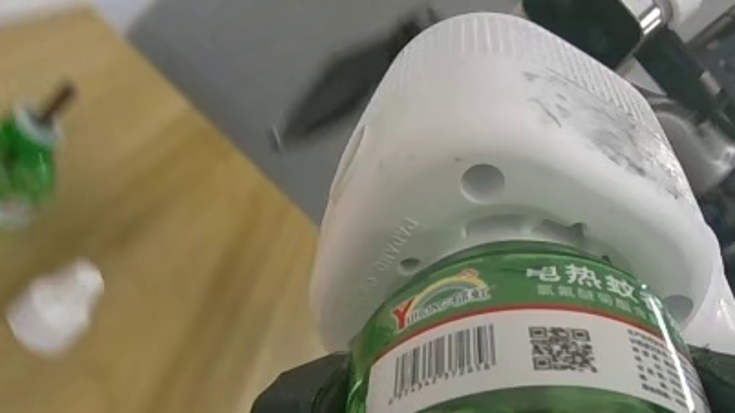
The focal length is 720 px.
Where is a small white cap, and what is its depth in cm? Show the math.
Position in the image: (50, 313)
Opposite edges: (23, 342), (95, 269)
Size in pixels = √((95 − 23)² + (342 − 269)²) = 103 px
True size ≈ 4.9 cm
Depth = focal length × true size ÷ size in pixels = 720 × 4.9 ÷ 103 = 34.3 cm
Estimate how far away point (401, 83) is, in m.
0.102
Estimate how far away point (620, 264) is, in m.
0.095
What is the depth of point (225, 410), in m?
0.394
